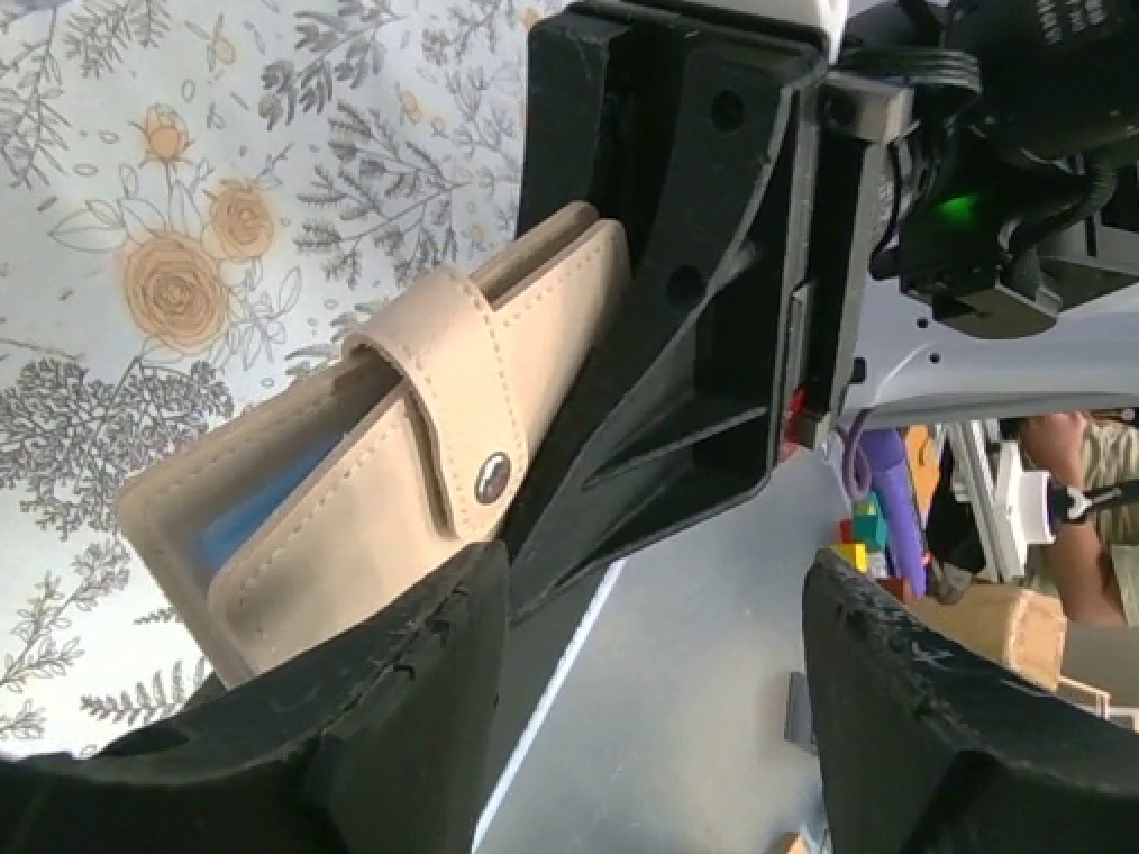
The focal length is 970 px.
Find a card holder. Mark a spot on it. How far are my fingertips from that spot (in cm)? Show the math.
Where the fingertips would meet: at (648, 563), depth ≈ 14.9 cm
Card holder: at (443, 387), depth ≈ 16.0 cm
Ahead = object depth - fingertip depth = 16.0 - 14.9 = 1.1 cm
Right of the fingertips ≈ -3.4 cm
Down from the fingertips ≈ -2.8 cm
Distance = √(ahead² + right² + down²) = √(1.1² + (-3.4)² + (-2.8)²) = 4.5 cm
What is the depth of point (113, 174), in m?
0.320
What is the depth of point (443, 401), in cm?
16.0
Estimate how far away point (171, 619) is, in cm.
32.4
